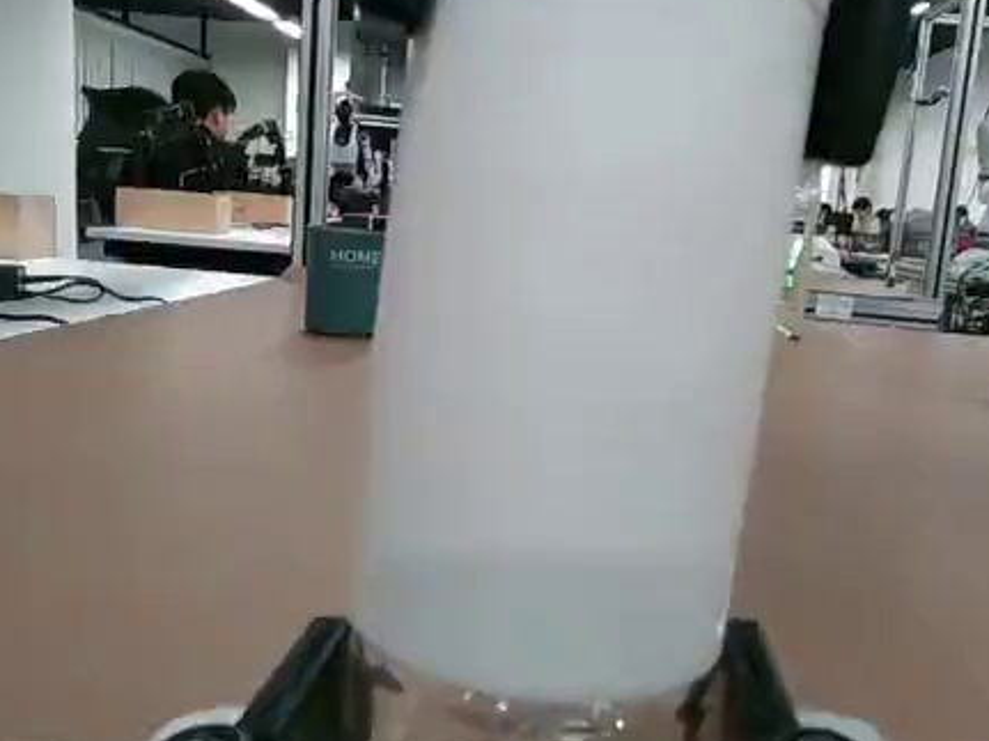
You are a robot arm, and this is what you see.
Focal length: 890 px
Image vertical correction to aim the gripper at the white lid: Up.
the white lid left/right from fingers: 9 mm to the right.
